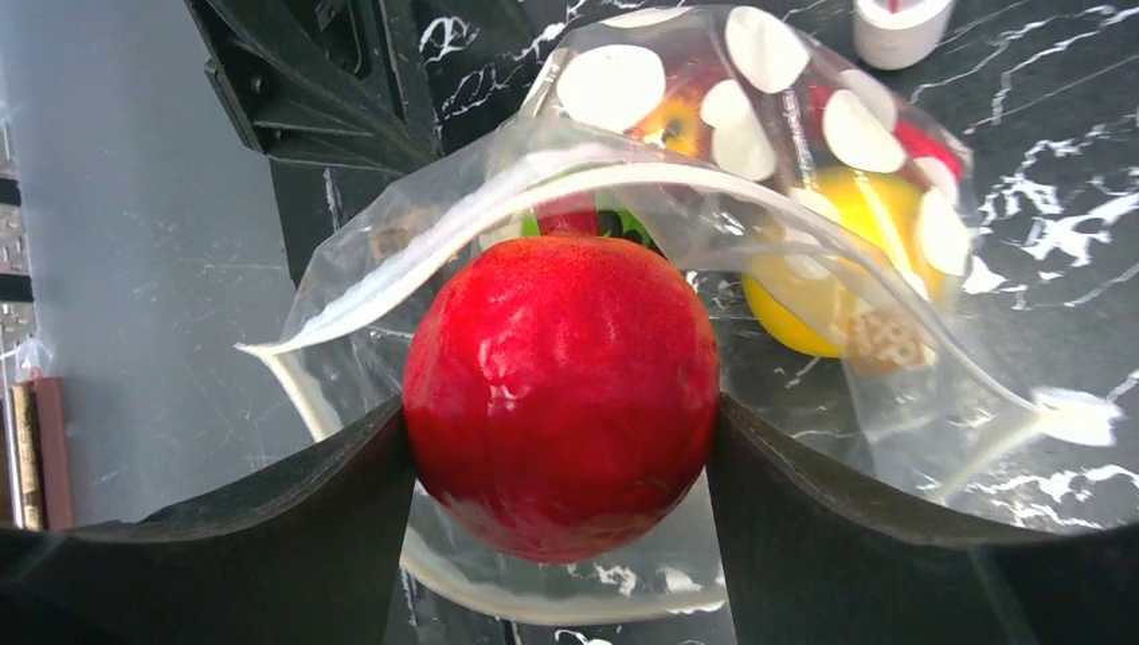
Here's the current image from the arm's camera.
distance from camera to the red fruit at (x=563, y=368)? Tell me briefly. From the lens, the red fruit at (x=563, y=368) is about 10.6 cm away.
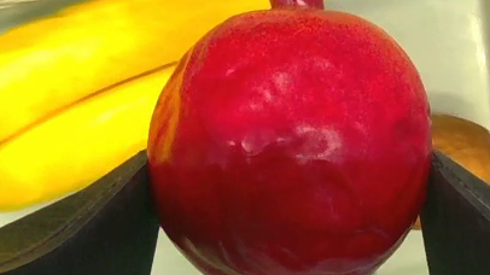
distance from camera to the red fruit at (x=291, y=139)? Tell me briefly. From the lens, the red fruit at (x=291, y=139) is about 10.4 cm away.
